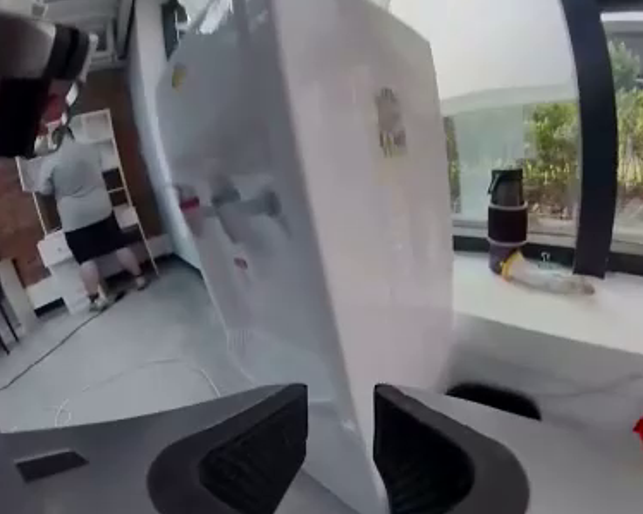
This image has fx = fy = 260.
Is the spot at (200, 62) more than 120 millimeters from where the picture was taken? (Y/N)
Y.
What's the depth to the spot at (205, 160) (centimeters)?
Roughly 26.4 centimeters from the viewpoint.
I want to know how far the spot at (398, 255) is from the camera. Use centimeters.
Around 25.8 centimeters.
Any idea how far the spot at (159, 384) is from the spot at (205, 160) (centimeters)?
It's about 115.7 centimeters.
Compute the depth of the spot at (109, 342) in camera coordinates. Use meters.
1.394 meters.
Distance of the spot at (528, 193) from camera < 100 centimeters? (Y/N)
Y.
